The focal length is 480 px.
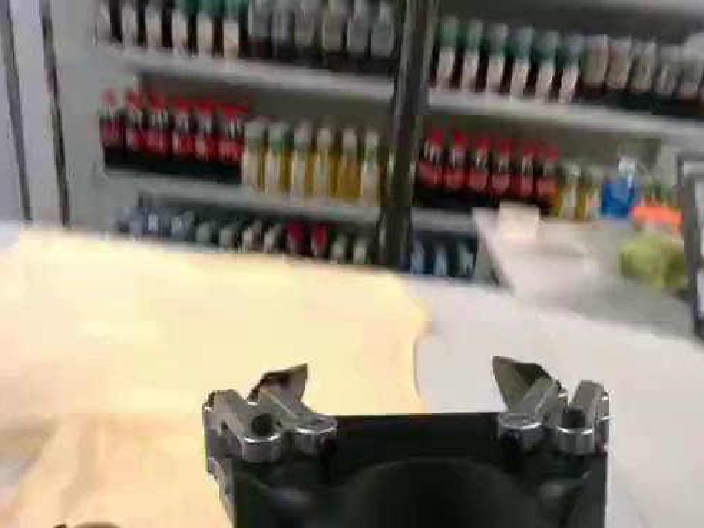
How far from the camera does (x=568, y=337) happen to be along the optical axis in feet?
1.410

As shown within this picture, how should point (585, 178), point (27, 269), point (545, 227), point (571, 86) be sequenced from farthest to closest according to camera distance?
point (571, 86), point (585, 178), point (545, 227), point (27, 269)

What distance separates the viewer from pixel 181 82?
4.659ft

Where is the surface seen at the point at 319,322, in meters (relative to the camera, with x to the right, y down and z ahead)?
(-0.028, 0.051, 0.417)

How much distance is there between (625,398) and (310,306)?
10.88 inches

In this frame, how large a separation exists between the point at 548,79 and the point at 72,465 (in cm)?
140.6

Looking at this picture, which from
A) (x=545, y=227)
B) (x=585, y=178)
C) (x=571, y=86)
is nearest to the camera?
(x=545, y=227)

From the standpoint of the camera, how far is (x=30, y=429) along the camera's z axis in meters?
0.288

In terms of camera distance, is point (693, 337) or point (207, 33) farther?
point (207, 33)

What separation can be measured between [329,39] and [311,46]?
2.18 inches

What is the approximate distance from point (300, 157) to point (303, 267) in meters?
0.934

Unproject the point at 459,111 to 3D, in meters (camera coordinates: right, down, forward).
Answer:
(0.319, -0.449, 1.384)

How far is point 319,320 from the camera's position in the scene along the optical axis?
417 millimetres

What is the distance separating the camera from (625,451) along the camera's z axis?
30.8cm

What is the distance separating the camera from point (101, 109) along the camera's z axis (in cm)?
147.1

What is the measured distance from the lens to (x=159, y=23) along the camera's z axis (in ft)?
4.350

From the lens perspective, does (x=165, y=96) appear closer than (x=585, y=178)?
No

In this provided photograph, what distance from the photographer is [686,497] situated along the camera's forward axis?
0.277m

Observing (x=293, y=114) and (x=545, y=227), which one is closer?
(x=545, y=227)

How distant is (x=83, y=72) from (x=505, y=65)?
1.210 metres

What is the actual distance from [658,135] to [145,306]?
1476 millimetres

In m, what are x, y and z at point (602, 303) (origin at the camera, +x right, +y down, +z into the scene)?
(0.277, 0.043, 0.500)

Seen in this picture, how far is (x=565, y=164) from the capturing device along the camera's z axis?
109.7 centimetres
